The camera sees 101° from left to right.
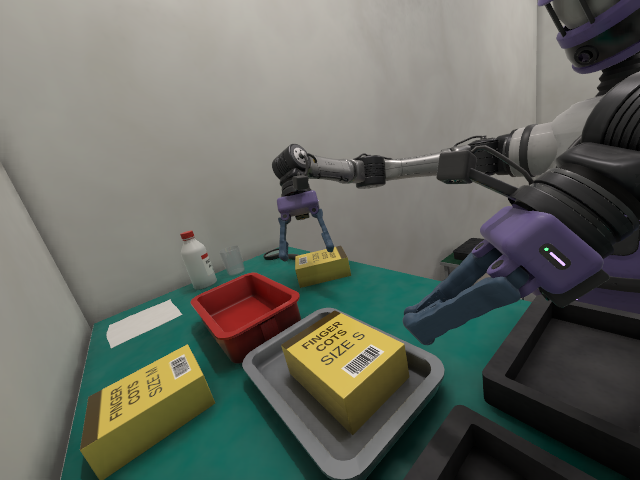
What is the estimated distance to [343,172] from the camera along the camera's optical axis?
0.73 metres

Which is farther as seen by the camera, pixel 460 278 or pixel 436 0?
pixel 436 0

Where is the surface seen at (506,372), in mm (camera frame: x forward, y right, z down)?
(274, 192, 137)

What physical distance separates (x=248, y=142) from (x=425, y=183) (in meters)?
1.14

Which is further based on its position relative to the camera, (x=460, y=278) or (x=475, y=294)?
(x=460, y=278)

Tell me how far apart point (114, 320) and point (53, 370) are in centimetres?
29.6

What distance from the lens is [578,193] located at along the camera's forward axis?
165mm

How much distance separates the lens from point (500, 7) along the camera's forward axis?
2.01m

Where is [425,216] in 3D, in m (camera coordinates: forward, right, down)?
(1.678, 0.666, -0.148)

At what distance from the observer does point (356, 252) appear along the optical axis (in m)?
1.34

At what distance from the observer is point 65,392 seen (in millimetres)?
446

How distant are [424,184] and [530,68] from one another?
202.2 cm

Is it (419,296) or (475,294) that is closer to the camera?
(475,294)

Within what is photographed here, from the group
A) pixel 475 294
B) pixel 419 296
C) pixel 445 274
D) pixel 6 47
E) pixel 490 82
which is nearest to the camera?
pixel 475 294

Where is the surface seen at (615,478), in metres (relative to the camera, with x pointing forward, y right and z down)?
(0.206, 0.229, 0.185)

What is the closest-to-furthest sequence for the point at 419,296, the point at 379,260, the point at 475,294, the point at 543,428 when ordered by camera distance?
the point at 475,294 < the point at 543,428 < the point at 419,296 < the point at 379,260

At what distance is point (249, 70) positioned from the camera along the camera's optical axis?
932 millimetres

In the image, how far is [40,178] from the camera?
65.3cm

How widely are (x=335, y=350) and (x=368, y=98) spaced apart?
4.197ft

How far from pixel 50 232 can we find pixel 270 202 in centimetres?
61.9

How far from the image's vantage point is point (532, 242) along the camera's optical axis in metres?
0.17

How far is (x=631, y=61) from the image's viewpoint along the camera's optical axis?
51.7cm

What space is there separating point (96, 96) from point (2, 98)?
6.83 inches
